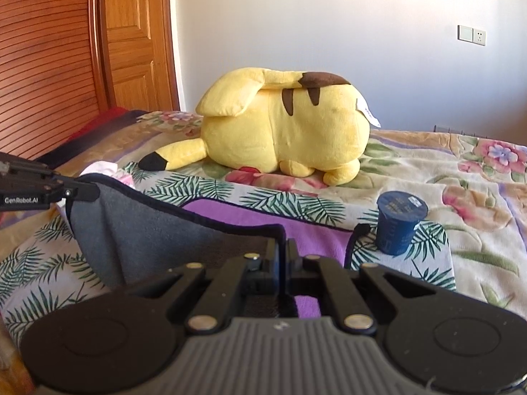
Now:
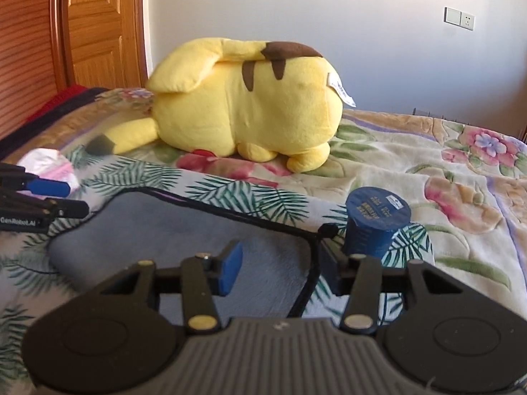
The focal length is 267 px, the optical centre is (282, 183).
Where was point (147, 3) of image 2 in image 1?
[175, 29]
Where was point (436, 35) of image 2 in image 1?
[451, 52]
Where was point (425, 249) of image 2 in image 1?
[442, 242]
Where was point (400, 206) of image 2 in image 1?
[419, 204]
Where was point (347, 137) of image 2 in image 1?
[374, 154]
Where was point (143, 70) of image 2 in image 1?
[175, 93]
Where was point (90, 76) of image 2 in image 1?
[125, 98]
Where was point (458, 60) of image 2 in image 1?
[473, 76]
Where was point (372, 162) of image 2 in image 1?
[396, 175]
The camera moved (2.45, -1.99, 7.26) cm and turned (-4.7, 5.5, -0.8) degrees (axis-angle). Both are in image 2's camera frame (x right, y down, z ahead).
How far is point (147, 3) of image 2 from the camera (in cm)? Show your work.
Match in image 1: (175, 29)
Lens distortion: too large to triangulate
Depth ≈ 133.3 cm
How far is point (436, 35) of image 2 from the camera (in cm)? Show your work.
Match in image 1: (451, 52)
Lens distortion: too large to triangulate
Depth ≈ 102.1 cm
